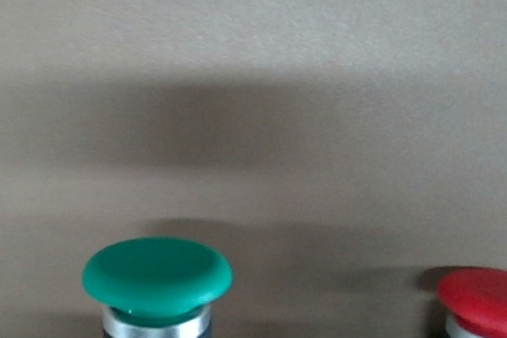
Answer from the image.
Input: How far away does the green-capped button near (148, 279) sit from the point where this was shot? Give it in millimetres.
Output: 139 millimetres
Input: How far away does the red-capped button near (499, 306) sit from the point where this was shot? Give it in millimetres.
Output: 164 millimetres
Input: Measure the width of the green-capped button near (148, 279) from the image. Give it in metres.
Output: 0.039 metres
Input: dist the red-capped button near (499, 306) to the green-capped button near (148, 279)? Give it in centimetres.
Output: 10.9 centimetres
